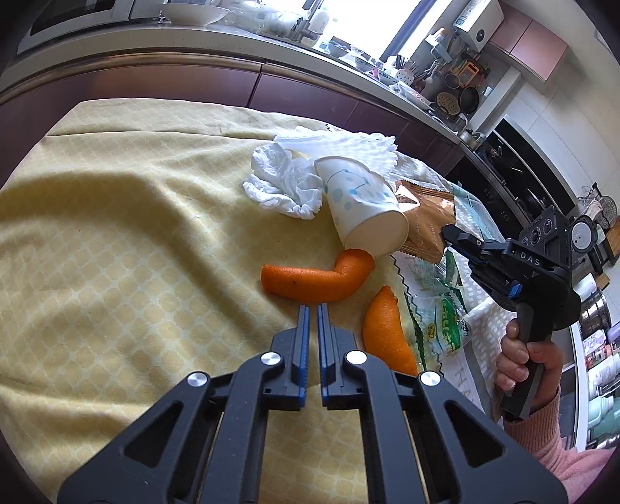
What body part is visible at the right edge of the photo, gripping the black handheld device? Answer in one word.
Hand
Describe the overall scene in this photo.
A black two-jawed gripper reaches over a table with a yellowish patterned cloth, where orange peel-like pieces and other litter are lying. A person's hand holds a black device at the right. Behind the table is a kitchen with counters, a window and hanging utensils.
Point column 133, row 191 is how far from the camera (millimeters)?
Around 114 mm.
Which is the more faraway one, the point at pixel column 283, row 182 or the paper cup at pixel column 360, row 209?
The point at pixel column 283, row 182.
Is it the case that point column 299, row 375 is closer to the camera than point column 356, row 91? Write 1 for yes and 0 for no.
1
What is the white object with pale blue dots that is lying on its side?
A paper cup
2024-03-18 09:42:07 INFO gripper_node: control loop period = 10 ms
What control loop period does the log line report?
10 ms
The wrapper at pixel column 426, row 221 is how far from the camera (millimeters)?
Around 208 mm.
